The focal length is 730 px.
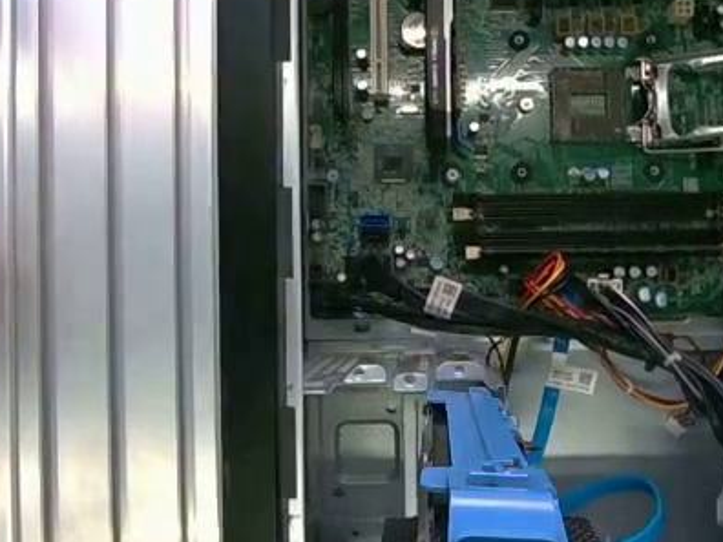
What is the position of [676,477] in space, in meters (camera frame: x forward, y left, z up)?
(0.402, -0.182, -0.120)

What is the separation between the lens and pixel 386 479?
0.416m

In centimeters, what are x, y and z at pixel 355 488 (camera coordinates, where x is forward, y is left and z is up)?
(41.7, 0.3, -12.4)

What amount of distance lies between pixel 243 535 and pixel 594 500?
0.785 ft

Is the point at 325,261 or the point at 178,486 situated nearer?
the point at 325,261

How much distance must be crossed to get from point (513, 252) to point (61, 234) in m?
0.261

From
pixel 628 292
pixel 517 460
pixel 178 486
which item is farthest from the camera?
pixel 178 486

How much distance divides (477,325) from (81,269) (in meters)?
0.241

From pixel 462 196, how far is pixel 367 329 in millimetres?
93

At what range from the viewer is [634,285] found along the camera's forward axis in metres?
0.387

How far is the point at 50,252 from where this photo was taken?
0.439m

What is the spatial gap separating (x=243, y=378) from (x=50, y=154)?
0.258 metres

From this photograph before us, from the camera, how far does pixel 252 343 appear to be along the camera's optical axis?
0.250 meters

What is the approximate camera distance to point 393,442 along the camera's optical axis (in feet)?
1.367

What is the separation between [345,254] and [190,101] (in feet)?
0.428

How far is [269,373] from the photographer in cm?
24.9

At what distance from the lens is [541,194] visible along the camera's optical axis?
1.285 ft

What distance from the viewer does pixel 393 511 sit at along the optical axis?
0.416 m

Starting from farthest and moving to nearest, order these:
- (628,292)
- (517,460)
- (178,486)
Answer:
(178,486), (628,292), (517,460)

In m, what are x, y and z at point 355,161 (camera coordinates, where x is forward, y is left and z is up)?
(0.406, 0.003, 0.061)

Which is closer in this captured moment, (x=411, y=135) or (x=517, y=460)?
(x=517, y=460)

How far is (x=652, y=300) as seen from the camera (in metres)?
0.388

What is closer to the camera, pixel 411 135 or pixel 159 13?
pixel 411 135
